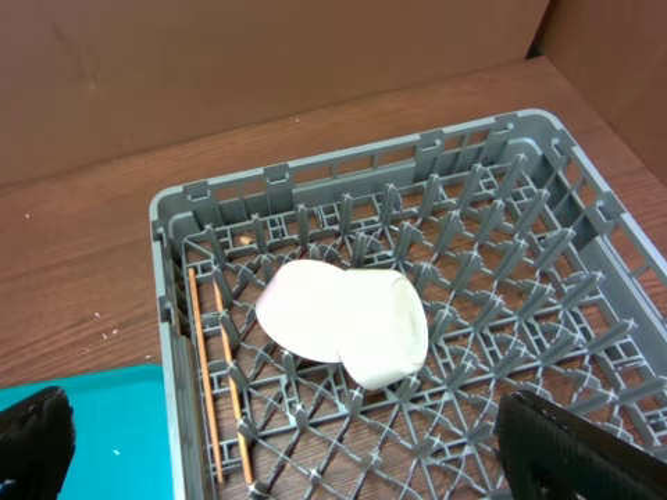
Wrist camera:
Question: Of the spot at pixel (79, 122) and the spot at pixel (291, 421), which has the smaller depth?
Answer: the spot at pixel (291, 421)

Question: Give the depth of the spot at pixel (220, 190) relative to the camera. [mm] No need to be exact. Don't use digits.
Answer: five hundred fifteen millimetres

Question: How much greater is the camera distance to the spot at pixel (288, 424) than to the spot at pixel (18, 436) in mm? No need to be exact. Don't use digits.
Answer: three hundred ninety-five millimetres

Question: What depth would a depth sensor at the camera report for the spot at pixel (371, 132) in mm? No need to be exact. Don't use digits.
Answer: six hundred eighty-two millimetres

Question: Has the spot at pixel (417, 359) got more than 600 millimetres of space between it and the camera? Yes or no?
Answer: no

